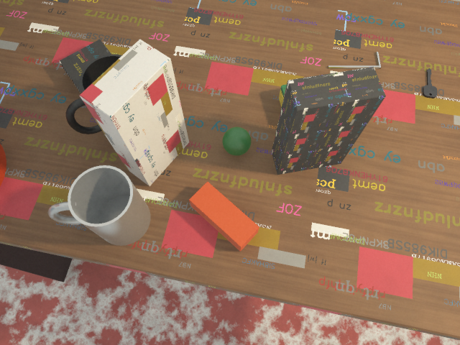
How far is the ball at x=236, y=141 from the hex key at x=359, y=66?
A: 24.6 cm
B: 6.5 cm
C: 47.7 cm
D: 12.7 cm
A

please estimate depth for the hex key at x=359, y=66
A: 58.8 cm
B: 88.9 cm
A

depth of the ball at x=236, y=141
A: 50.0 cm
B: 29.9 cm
A

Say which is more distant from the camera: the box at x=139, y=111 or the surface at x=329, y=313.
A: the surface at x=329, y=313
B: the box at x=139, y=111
A

